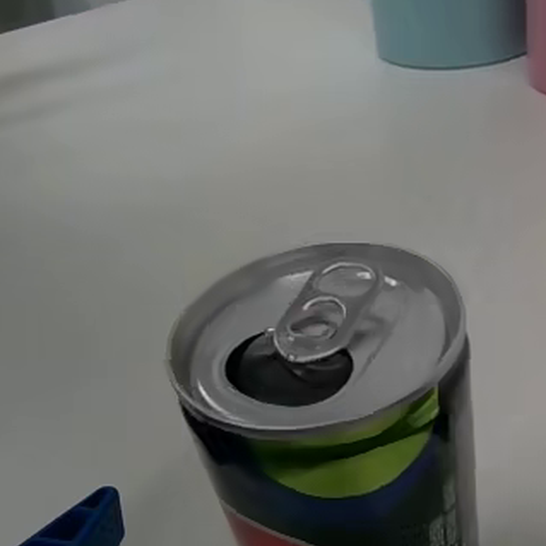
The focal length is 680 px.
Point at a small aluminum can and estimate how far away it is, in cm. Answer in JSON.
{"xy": [338, 425], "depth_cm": 9.7}
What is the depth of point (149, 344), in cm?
29.0
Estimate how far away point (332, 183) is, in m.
0.396
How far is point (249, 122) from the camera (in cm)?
49.9
